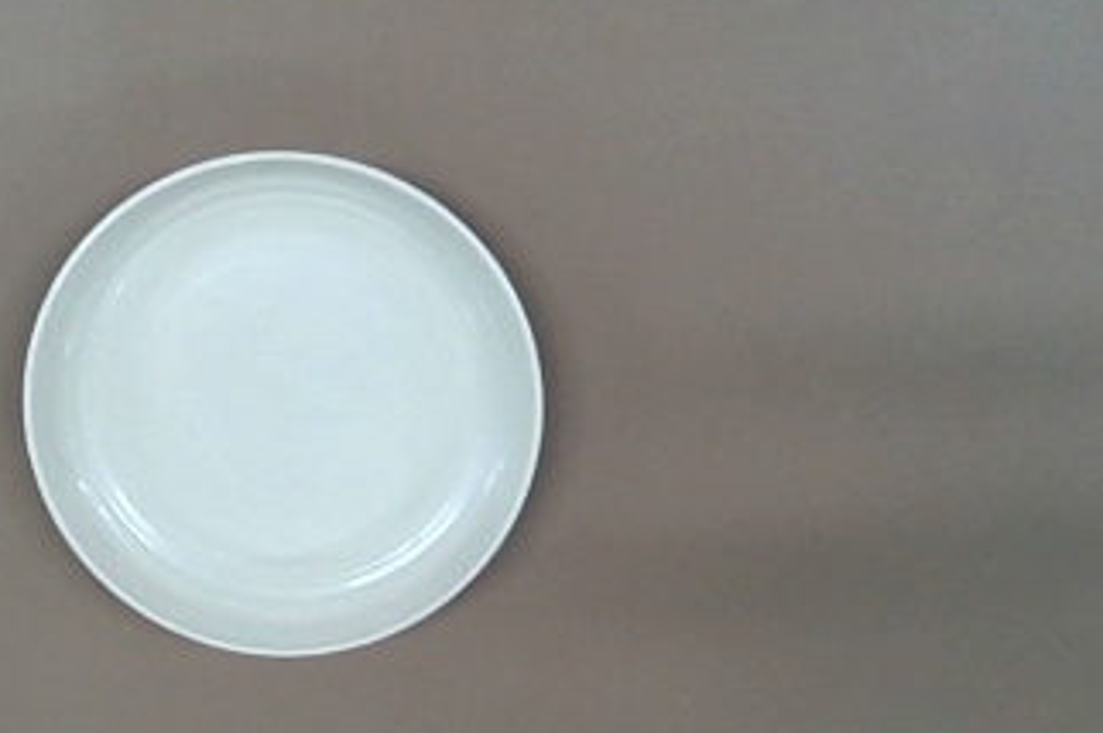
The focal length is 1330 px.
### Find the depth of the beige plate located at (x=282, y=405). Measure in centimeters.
52.8 centimeters

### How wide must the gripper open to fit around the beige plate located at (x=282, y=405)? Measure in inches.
7.9 inches

